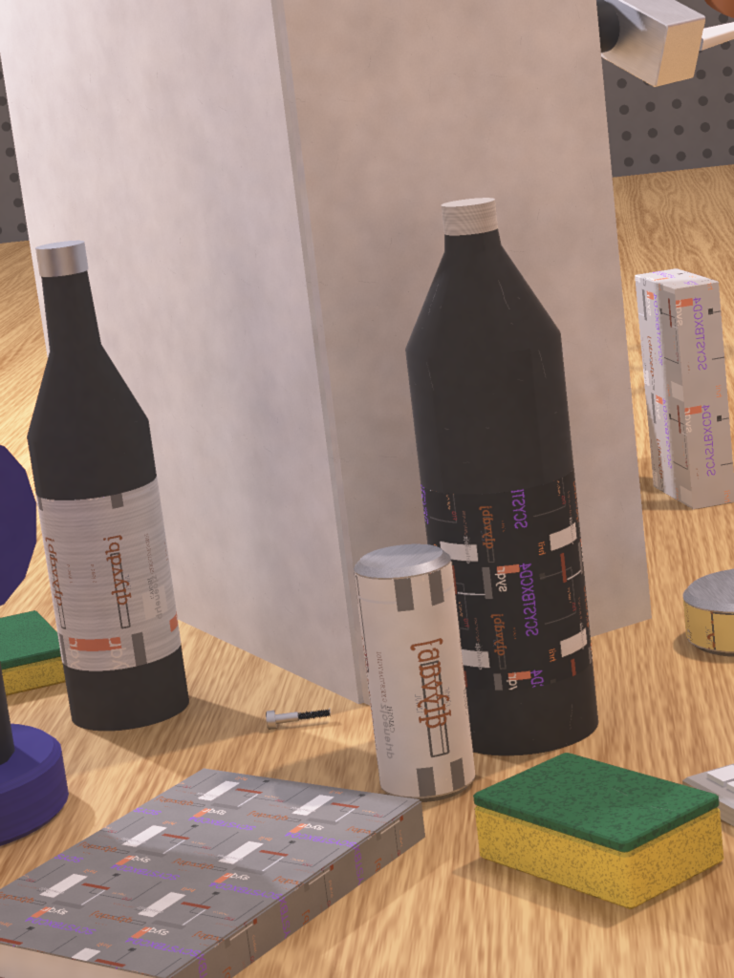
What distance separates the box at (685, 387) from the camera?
5.5 feet
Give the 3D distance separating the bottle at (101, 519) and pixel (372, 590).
0.8 feet
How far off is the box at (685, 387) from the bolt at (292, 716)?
1.7 feet
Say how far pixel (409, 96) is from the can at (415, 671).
1.2 feet
